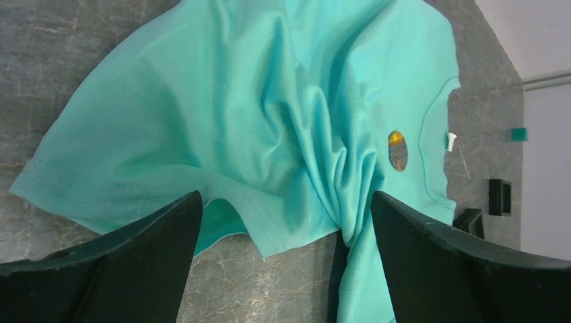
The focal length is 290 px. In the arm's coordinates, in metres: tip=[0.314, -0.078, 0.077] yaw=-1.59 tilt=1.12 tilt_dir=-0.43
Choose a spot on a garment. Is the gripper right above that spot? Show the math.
Garment: at (242, 105)
Going straight down, the gripper lands at: (237, 196)
Offset right in the picture ≈ 0.001 m
Offset up in the picture ≈ 0.059 m
Picture right, in the arm's axes = (cos(yaw), sin(yaw)) = (cos(-1.59), sin(-1.59)) = (-0.019, -1.000)
Picture up, in the arm's axes = (-sin(yaw), cos(yaw)) = (1.000, -0.019)
Move = offset right × picture right + offset up × picture up = 0.001 × (-0.019, -1.000) + 0.059 × (1.000, -0.019) = (0.059, -0.002) m
Goal = tip + move = (0.314, -0.078) + (0.059, -0.002) = (0.373, -0.080) m
Distance to move = √(0.059² + (-0.002)²) = 0.059 m
Lined up (within 0.02 m)? 0.059 ≥ 0.02, so no
